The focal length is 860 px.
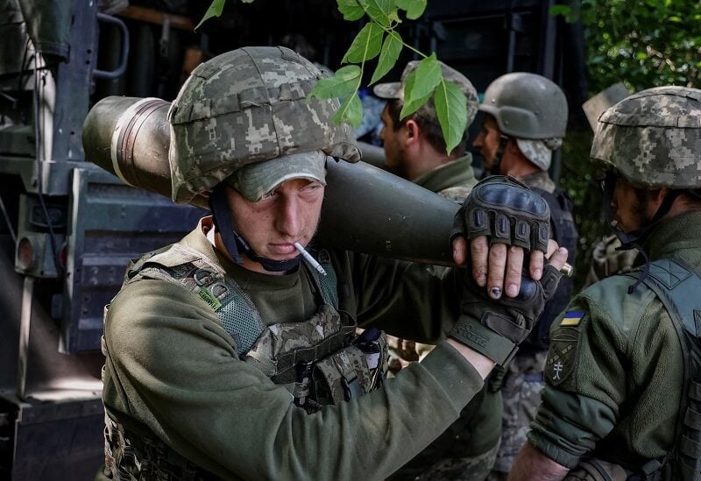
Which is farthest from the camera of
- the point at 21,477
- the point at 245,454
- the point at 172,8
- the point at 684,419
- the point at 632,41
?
the point at 632,41

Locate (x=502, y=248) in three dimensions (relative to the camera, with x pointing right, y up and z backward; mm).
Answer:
(291, -15, -1646)

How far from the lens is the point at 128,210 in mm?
3322

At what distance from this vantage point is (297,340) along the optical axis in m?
1.83

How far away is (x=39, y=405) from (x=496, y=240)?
7.11 feet

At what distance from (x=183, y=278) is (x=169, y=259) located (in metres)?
0.06

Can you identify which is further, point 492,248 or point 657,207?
point 657,207

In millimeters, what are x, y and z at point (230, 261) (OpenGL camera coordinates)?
(-258, -45, -1841)

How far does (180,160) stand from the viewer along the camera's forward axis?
179 cm

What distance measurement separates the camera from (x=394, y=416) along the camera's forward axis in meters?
1.56

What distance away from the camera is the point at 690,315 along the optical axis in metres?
2.02

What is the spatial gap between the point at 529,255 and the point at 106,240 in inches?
81.0

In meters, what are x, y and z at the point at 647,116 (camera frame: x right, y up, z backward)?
(0.78, 0.32, -2.26)

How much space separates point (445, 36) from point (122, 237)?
2208 millimetres

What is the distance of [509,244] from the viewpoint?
164 centimetres

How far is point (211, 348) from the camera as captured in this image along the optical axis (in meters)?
1.60

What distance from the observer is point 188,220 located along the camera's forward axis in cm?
354

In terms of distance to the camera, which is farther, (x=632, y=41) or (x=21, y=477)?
(x=632, y=41)

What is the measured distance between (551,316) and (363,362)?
195 cm

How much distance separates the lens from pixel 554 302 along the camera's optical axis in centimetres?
380

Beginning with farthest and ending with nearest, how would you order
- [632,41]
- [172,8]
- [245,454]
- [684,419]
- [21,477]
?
1. [632,41]
2. [172,8]
3. [21,477]
4. [684,419]
5. [245,454]

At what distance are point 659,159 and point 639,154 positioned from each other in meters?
0.05

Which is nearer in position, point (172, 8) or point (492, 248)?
point (492, 248)
